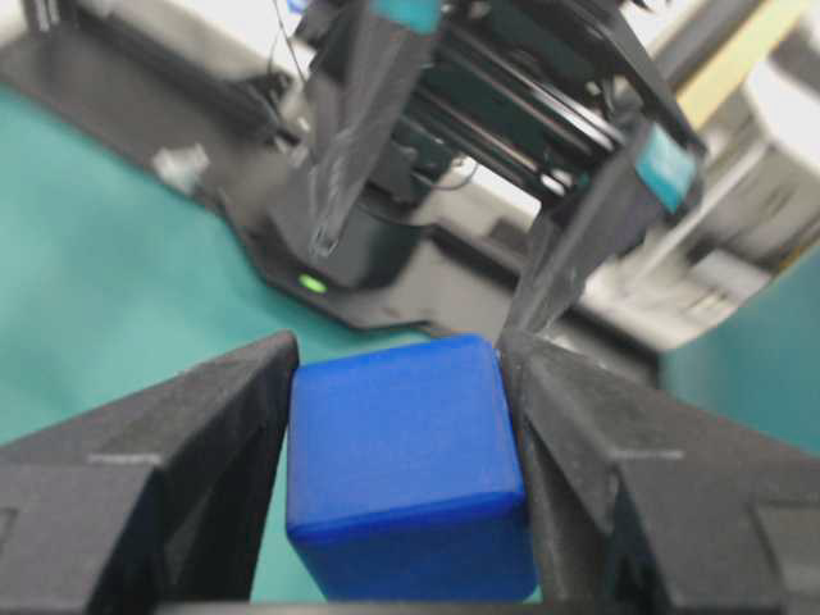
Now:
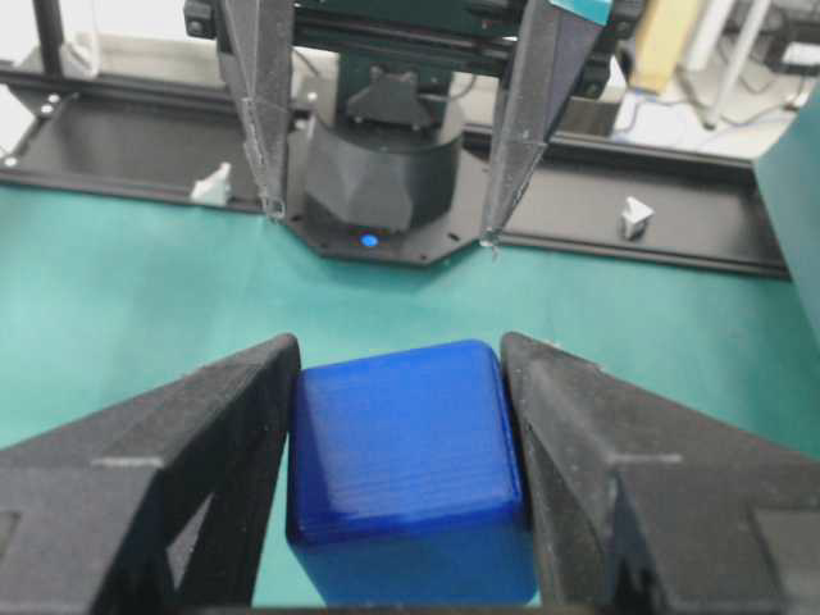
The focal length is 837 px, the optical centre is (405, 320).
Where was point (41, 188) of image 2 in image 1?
[9, 100]
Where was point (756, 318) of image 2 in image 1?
hidden
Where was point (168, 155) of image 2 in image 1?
[147, 122]
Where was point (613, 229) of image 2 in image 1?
hidden
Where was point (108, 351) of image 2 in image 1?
[17, 288]
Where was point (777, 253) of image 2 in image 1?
hidden
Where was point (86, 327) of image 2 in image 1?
[4, 254]
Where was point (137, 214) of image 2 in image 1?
[96, 165]
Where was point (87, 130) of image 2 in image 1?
[77, 63]
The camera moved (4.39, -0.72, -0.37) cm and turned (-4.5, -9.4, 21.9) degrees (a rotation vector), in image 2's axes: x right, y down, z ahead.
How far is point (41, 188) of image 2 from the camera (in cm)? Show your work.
Same point in image 1: (9, 100)
Lens distortion: small
With the camera's turn undone = (9, 100) rotated by (4.5, 9.4, -21.9) degrees = (97, 179)
Parallax in x = 97 - 41 = 56 px
Pixels from centre = 97 - 405 = -308 px
Depth = (focal length · move right - pixels from centre · move ahead) / parallax = (837 · 4.39 - (-308) · (-0.37)) / 56 = (3674.43 - 113.96) / 56 = 3560.47 / 56 = 63.6 cm
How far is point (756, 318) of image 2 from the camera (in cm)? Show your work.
Same point in image 1: hidden, so can't triangulate
Estimated depth ≈ 65.6 cm
